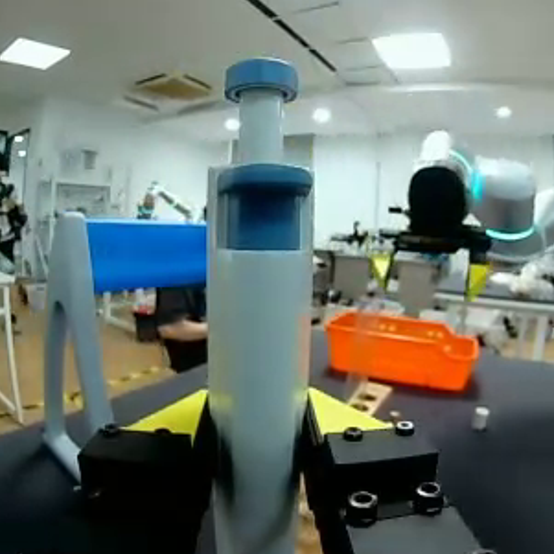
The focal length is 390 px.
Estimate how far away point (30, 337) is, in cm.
284.7
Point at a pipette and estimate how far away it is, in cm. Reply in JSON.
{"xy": [258, 396], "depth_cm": 8.0}
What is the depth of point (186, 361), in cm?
169.6
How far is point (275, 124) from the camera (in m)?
0.087
